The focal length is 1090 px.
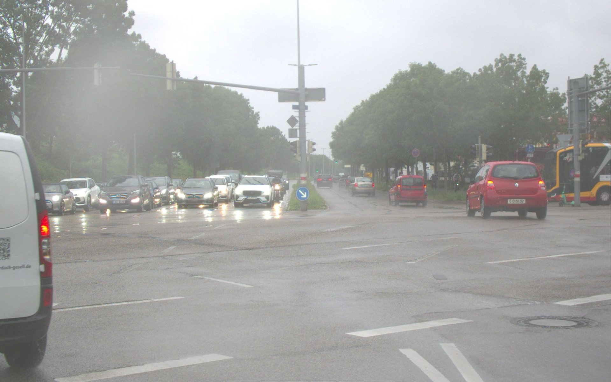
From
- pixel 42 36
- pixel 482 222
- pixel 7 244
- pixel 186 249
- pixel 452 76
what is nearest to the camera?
pixel 7 244

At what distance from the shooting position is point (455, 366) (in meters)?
8.55

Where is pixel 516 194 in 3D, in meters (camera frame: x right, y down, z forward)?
(5.20, 0.18, 26.58)

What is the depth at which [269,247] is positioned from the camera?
60.8 feet

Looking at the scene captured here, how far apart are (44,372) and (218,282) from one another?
6836 millimetres

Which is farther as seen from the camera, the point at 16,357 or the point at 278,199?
the point at 278,199

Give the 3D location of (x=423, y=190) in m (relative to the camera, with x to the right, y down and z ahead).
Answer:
(6.12, 0.17, 55.71)

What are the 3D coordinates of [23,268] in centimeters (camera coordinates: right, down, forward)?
(-185, 54, 723)

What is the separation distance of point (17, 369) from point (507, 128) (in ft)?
225

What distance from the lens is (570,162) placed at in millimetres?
55555

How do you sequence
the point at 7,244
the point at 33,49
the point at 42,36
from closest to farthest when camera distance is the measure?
the point at 7,244
the point at 33,49
the point at 42,36

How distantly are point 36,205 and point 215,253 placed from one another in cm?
1052

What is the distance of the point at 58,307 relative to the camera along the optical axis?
731cm

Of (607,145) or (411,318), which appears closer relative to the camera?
(411,318)

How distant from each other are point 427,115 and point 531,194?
4346cm

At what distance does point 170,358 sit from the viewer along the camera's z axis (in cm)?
876

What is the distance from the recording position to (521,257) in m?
17.0

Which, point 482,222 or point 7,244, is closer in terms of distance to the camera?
point 7,244

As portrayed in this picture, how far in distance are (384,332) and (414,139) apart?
69.9m

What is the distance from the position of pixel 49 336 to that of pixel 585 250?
12.4 meters

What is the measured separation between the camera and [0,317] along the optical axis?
23.4ft

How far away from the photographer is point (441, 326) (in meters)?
10.4

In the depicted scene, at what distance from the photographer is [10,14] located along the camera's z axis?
54.8m
